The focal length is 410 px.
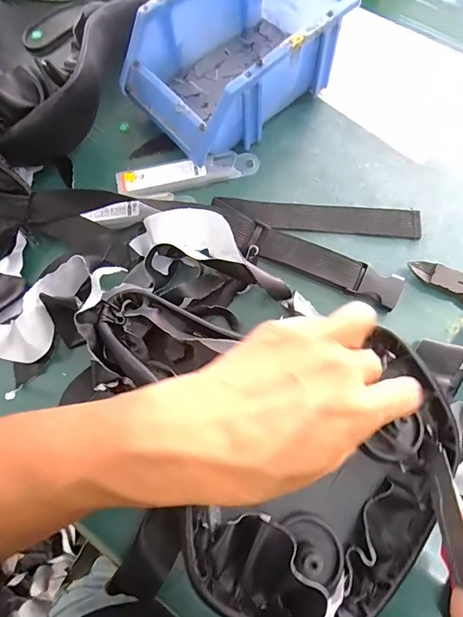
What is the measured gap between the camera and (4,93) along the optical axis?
0.314 m

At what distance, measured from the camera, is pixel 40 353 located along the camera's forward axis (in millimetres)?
315

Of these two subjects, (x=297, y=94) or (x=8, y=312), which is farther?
(x=297, y=94)

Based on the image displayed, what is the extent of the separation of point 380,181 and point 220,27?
218 millimetres

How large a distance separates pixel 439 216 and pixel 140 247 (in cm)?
25.7

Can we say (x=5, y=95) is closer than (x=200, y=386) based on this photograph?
No

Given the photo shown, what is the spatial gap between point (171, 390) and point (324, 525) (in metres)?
0.135

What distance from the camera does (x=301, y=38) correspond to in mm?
320

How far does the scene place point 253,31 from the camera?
421 mm

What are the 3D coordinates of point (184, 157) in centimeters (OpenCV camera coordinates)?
(-4.3, -13.7, 37.5)

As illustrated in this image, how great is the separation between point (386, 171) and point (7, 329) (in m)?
0.350

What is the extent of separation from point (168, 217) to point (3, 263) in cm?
14.6

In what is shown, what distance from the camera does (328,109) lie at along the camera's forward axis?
39.8 centimetres

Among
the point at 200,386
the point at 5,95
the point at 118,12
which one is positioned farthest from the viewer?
the point at 118,12

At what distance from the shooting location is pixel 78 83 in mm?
329

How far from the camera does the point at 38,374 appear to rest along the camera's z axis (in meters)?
0.327

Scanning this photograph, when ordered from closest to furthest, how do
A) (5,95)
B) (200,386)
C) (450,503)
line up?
(200,386) → (450,503) → (5,95)

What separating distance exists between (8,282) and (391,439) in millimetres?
306

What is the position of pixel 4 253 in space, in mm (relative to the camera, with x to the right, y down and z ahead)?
(-195, -48, 357)

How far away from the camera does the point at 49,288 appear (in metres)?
0.317

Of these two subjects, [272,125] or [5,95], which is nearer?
[5,95]

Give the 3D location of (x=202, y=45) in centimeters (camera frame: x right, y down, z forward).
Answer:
(-2.8, -25.7, 40.2)

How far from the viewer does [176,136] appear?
0.360m
